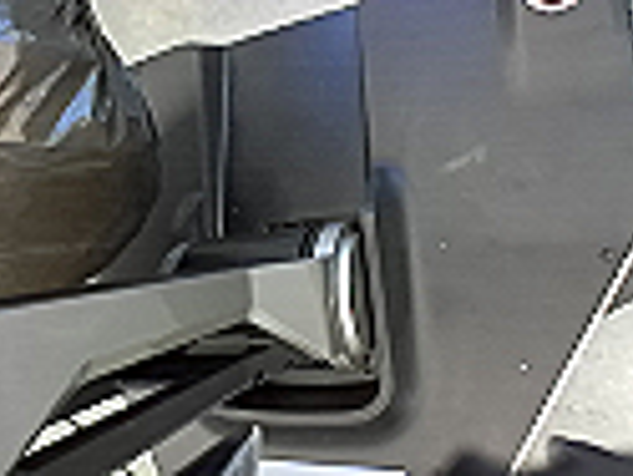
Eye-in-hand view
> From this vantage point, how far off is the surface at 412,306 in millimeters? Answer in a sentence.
I'd estimate 384mm.
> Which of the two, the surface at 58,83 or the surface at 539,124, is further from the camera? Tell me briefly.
Probably the surface at 539,124.
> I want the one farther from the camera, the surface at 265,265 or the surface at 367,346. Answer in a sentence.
The surface at 367,346, it's more distant.
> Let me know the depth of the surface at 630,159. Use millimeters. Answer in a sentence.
The camera is 343mm from the surface at 630,159.
